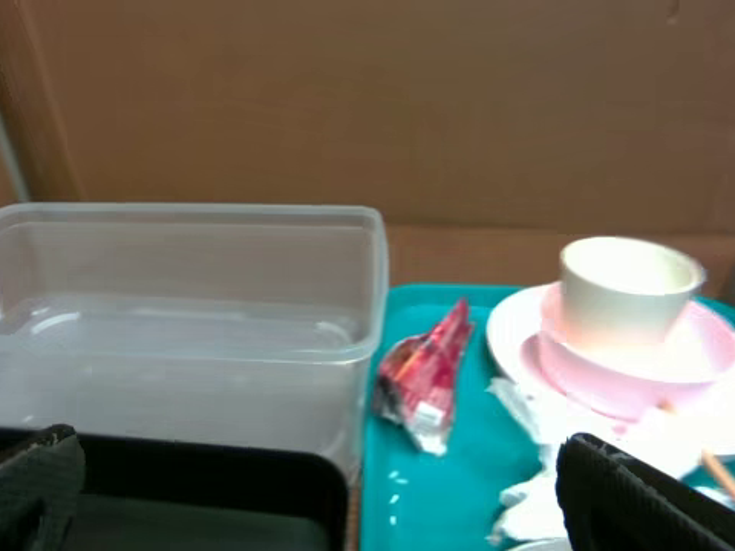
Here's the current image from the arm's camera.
The white napkin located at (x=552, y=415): still ahead of the fingertips after they advance 0.06 m in the direction they face? Write 1 for yes and 0 for no. Answer: 1
How far to go forward till I'm level with the red packet? Answer: 0.213 m
Is the white napkin on the gripper's right or left side? Answer: right
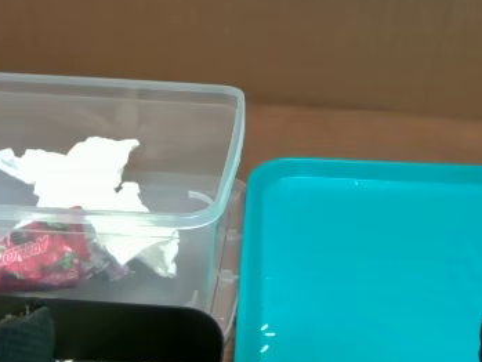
The red sauce packet: still ahead of the fingertips after they advance 0.09 m in the direction they face? Write 1 for yes and 0 for no. Answer: 1
Is the red sauce packet on the gripper's right or left side? Answer: left
